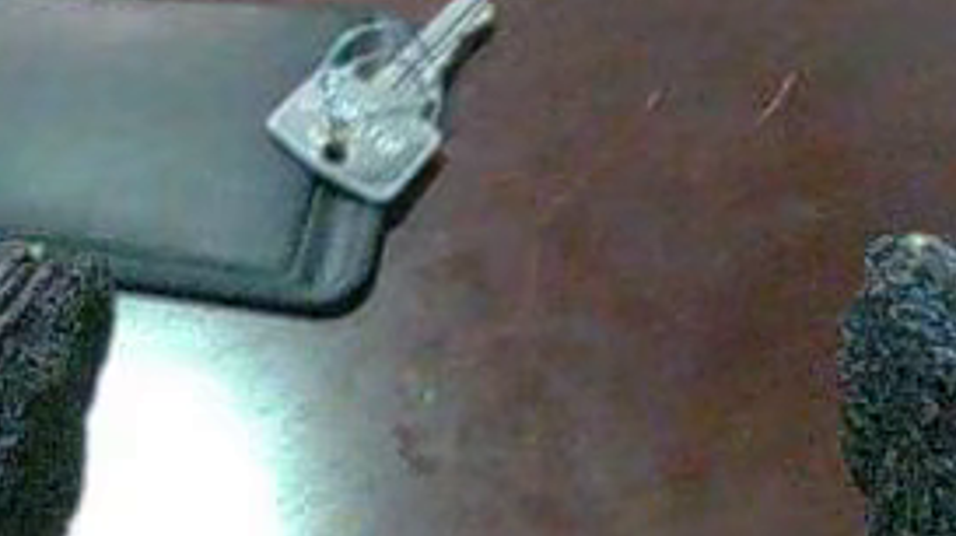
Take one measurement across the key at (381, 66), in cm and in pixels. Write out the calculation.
True size ≈ 2.5 cm
Opposite edges: (346, 33), (441, 122)
Size in the image = √((441 - 346)² + (122 - 33)²) = 130 px
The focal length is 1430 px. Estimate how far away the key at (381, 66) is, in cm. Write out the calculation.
Depth = focal length × true size / size in the image = 1430 × 2.5 / 130 = 27.5 cm
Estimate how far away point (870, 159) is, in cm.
24.3
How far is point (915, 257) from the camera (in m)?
0.104
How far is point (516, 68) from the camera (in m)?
0.264
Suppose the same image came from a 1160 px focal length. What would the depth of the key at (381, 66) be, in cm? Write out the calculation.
Depth = focal length × true size / size in the image = 1160 × 2.5 / 130 = 22.3 cm
